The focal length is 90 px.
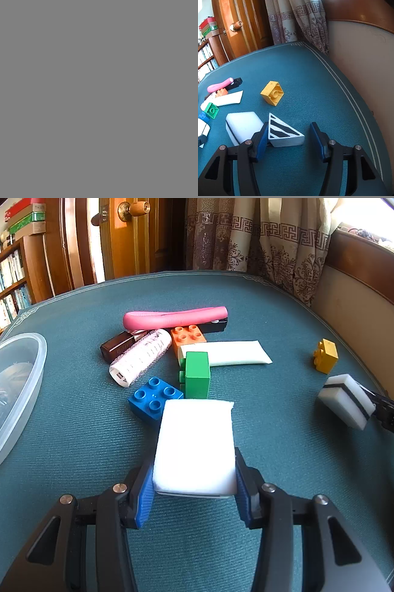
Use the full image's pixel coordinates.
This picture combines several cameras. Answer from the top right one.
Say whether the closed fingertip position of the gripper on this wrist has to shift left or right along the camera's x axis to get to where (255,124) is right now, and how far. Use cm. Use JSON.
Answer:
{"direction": "left", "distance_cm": 4.6}

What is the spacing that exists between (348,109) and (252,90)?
209 millimetres

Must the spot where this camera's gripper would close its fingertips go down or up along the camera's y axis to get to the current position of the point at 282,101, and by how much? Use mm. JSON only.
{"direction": "up", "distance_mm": 35}

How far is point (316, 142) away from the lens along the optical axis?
0.266ft

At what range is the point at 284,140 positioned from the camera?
100 millimetres

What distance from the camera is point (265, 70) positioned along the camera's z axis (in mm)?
265

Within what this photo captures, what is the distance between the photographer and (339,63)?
278 millimetres

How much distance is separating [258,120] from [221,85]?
0.186 metres

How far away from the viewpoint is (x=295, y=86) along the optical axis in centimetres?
19.2

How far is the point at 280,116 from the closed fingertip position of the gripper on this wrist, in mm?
29

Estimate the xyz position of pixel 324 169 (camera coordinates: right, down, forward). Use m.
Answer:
(0.038, 0.089, 0.086)

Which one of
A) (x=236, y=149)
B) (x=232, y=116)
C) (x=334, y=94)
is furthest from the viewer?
(x=334, y=94)

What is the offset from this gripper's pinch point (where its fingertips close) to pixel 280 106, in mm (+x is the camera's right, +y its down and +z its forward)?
(-18, -25, 35)

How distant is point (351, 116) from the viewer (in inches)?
5.21

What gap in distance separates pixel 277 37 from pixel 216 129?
61.0 cm

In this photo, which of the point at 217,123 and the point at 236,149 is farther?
the point at 217,123

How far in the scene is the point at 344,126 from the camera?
0.402ft

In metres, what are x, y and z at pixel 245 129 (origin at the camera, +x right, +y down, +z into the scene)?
(-0.066, 0.041, 0.103)

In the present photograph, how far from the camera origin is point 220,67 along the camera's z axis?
42.4 cm

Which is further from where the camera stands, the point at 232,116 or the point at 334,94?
the point at 334,94

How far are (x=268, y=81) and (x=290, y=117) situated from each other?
0.118 m

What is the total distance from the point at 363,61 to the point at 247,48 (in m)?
0.686

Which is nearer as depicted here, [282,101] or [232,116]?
[232,116]

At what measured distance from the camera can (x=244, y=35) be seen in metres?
0.462

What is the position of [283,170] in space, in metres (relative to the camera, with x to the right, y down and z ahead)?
(-0.015, 0.093, 0.091)

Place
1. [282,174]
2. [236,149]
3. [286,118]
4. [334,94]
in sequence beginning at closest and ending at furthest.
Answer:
[236,149] < [282,174] < [286,118] < [334,94]

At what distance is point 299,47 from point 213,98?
0.388 meters
